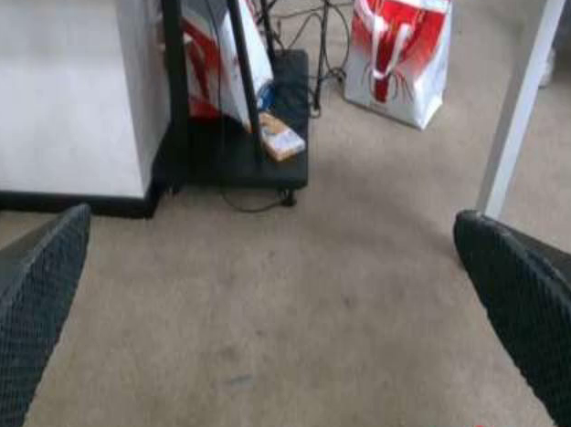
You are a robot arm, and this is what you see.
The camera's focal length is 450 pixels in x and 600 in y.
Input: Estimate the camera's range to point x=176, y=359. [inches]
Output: That's 33.9in.
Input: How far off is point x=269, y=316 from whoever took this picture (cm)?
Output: Roughly 94.4cm.
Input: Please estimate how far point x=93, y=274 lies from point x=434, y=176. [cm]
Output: It comes to 93.9cm.
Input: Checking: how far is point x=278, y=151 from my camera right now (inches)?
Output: Maybe 46.6in.
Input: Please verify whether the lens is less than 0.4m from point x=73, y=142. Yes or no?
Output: no
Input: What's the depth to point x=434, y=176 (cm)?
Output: I'd say 130.9cm.
